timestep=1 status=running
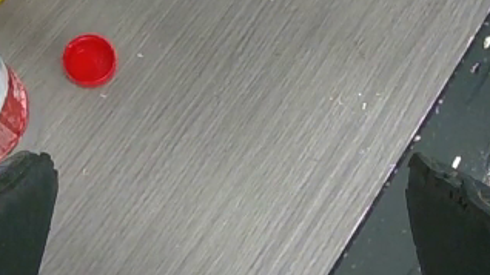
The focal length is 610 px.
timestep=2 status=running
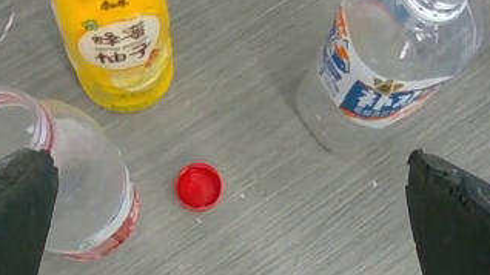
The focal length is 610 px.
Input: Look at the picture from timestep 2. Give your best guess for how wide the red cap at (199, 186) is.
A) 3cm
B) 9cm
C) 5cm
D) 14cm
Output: A) 3cm
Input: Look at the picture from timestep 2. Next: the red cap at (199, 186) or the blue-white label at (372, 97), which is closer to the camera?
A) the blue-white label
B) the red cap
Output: A) the blue-white label
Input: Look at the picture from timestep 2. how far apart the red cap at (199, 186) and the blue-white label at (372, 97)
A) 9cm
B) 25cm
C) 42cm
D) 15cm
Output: D) 15cm
